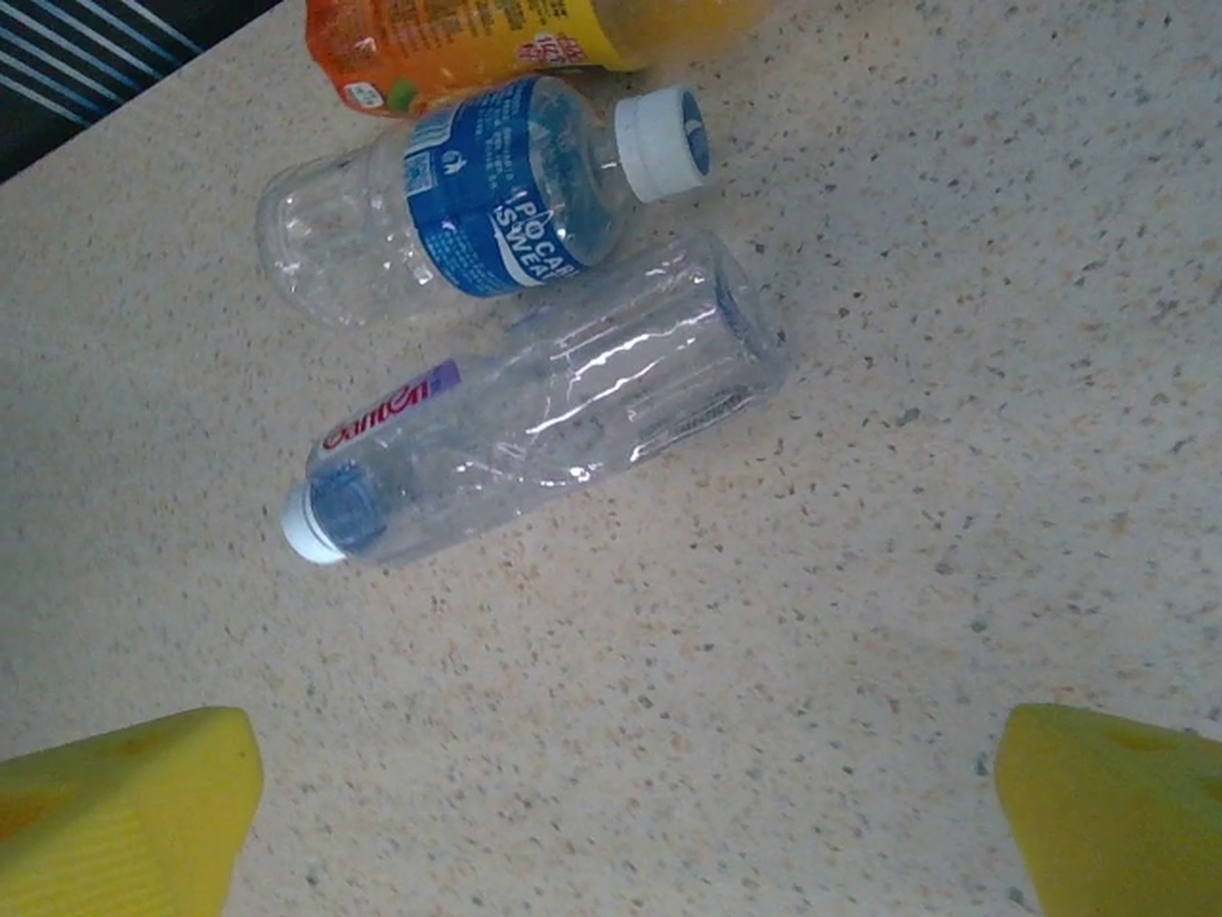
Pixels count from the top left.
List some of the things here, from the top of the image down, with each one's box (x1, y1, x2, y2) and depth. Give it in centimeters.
- clear plastic bottle: [258, 76, 712, 325], 22.1 cm
- clear plastic bottle: [283, 235, 783, 565], 21.9 cm

